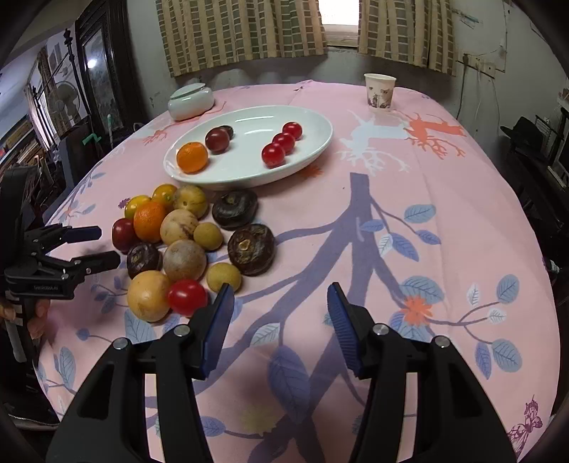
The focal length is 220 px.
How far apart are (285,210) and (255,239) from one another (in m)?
0.064

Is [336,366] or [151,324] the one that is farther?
[151,324]

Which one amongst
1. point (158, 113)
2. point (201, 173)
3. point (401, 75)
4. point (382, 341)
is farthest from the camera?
point (158, 113)

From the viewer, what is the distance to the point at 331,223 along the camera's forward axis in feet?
0.686

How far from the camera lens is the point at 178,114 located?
0.495 metres

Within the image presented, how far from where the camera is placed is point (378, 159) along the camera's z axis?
0.270 m

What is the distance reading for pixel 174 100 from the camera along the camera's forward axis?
1.551ft

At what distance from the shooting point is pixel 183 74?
1.021 metres

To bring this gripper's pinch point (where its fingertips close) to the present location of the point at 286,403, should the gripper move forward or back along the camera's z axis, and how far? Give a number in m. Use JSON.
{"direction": "back", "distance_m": 0.018}

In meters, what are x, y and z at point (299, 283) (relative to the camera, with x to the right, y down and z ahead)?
(0.015, 0.041, 0.172)

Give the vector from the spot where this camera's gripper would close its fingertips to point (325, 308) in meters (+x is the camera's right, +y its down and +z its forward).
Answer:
(0.032, 0.020, 0.025)

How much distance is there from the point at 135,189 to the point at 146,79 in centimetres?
146.1

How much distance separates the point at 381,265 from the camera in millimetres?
172

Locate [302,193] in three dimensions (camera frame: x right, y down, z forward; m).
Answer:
(0.023, -0.044, 0.243)

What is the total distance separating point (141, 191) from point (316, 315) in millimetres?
318

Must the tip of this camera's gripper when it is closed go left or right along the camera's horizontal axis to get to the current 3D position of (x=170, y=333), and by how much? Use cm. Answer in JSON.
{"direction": "left", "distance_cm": 4.5}

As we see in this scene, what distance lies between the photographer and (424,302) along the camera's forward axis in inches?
5.56

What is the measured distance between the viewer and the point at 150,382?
0.119 meters

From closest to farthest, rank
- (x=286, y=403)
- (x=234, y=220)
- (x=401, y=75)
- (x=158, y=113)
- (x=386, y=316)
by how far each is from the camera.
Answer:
(x=286, y=403), (x=386, y=316), (x=234, y=220), (x=401, y=75), (x=158, y=113)

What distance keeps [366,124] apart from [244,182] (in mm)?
279

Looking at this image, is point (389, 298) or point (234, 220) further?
point (234, 220)

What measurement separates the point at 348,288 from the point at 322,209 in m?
0.091

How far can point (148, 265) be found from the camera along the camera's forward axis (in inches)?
7.18

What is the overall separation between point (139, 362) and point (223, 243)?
15.4 cm

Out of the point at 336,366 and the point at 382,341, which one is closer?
the point at 382,341

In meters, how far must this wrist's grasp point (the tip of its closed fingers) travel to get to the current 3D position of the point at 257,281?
0.053

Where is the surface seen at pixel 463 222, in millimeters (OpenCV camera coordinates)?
(201, -11, 179)
